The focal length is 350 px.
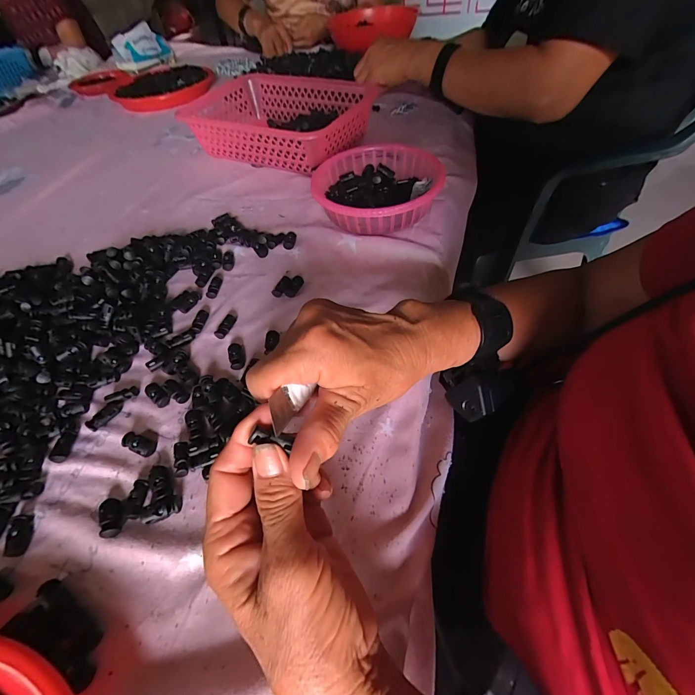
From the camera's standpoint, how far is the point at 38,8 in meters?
1.048

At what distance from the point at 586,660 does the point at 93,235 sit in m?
0.673

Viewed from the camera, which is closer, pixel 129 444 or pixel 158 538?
pixel 158 538

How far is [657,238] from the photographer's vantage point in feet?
0.874

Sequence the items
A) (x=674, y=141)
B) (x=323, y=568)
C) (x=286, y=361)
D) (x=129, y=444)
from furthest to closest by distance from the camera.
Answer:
1. (x=674, y=141)
2. (x=129, y=444)
3. (x=286, y=361)
4. (x=323, y=568)

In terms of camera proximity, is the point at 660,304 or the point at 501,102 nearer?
the point at 660,304

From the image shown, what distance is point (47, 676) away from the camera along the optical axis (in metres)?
0.208

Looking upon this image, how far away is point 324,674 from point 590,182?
71.3 cm

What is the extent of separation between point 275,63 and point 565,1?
56.8 cm

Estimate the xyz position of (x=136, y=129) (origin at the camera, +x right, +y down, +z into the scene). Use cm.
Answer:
(-43.4, -45.0, 72.0)

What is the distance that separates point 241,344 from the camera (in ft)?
1.193

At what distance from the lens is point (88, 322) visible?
0.372 metres

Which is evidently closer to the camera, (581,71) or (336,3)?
(581,71)

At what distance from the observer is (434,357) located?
23.7cm

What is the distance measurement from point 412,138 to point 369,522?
632mm

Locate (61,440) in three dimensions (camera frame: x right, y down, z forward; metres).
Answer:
(-0.248, 0.080, 0.303)

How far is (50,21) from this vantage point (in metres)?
1.058

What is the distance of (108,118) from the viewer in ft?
2.531

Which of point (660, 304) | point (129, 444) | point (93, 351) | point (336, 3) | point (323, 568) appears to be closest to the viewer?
point (323, 568)

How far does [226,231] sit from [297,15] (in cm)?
90.4

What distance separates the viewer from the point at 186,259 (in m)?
0.441

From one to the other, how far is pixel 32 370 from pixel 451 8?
2185 mm

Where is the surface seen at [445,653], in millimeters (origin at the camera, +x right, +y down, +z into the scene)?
(70, 219, 250)
